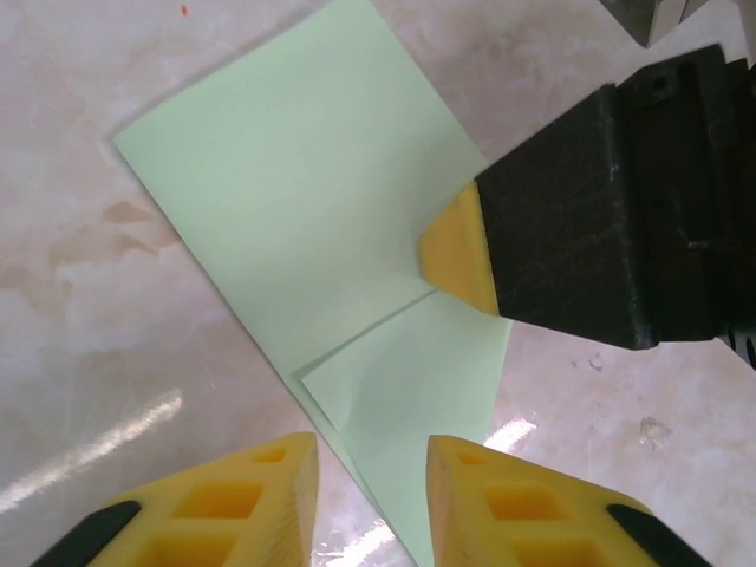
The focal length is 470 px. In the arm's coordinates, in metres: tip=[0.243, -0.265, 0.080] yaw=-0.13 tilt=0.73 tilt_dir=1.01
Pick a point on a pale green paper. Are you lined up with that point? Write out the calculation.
Pale green paper: pixel (418, 378)
Going straight down, the gripper lands at: (302, 425)
Gap right in the image ~ 0.042 m
Gap up in the image ~ 0.016 m
Image right, in the arm's axes = (cos(yaw), sin(yaw)) = (cos(-0.13), sin(-0.13)) = (0.992, -0.130)
Image up, in the arm's axes = (-sin(yaw), cos(yaw)) = (0.130, 0.992)
Move = gap right * image right + gap up * image up = 0.042 * (0.992, -0.130) + 0.016 * (0.130, 0.992) = (0.044, 0.010) m
Goal = tip + move = (0.243, -0.265) + (0.044, 0.010) = (0.287, -0.255) m
Distance to move = sqrt(0.044**2 + 0.010**2) = 0.045 m
Lined up (within 0.02 m)? 0.045 >= 0.02, so no
